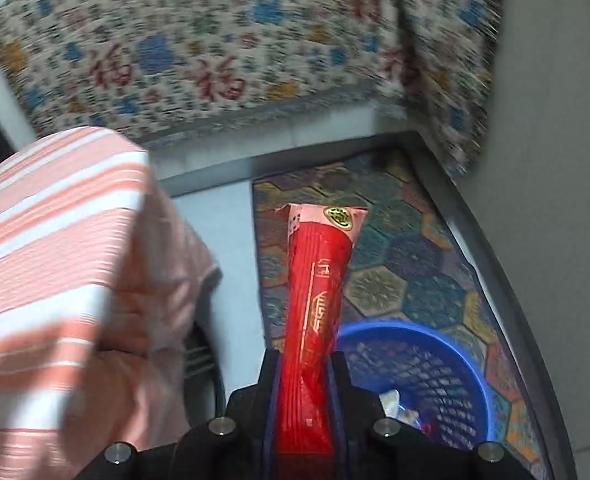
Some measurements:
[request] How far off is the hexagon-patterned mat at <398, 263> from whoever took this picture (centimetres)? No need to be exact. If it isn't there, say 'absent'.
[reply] Depth: 73 cm.
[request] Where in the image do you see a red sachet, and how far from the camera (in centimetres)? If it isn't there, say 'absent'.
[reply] <317, 313>, 12 cm
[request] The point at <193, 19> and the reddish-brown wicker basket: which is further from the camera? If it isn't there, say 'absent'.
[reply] absent
